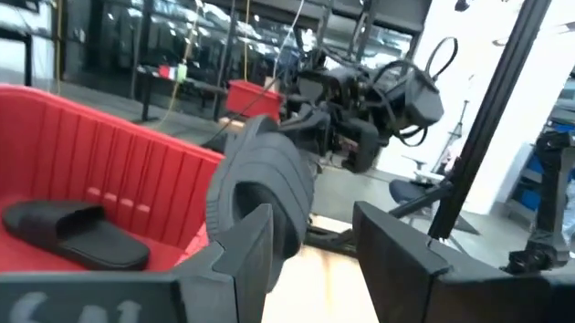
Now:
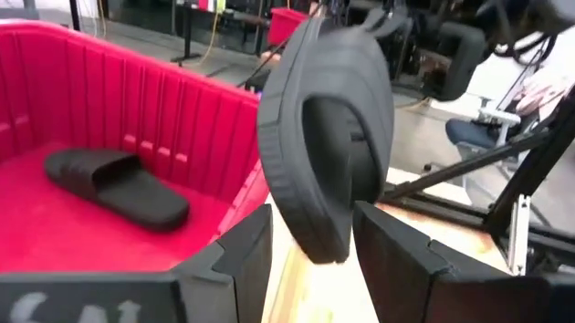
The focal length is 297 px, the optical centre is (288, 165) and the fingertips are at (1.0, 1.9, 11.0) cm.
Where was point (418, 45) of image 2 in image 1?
[336, 131]
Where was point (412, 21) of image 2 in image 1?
[330, 115]
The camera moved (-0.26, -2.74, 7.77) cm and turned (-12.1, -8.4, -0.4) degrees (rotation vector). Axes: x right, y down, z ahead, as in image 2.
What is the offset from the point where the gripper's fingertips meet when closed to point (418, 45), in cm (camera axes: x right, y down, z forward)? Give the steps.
In image 1: (336, 131)
Lens distortion: too large to triangulate
Depth ≈ 28.5 cm
Right of the camera ≈ 12.6 cm
Down from the camera ≈ -11.7 cm
From the fingertips = (right, down, depth) - fingertips = (12.6, -11.7, 28.5) - (1.0, 1.9, 11.0) = (11.6, -13.6, 17.5) cm
Between the fingers? no
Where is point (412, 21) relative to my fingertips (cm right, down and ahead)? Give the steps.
In image 1: (330, 115)
Lens distortion: too large to triangulate
Depth ≈ 28.3 cm
Right of the camera ≈ 12.0 cm
Down from the camera ≈ -13.9 cm
From the fingertips = (right, down, depth) - fingertips = (12.0, -13.9, 28.3) - (1.0, 1.9, 11.0) = (11.0, -15.8, 17.3) cm
Between the fingers? no
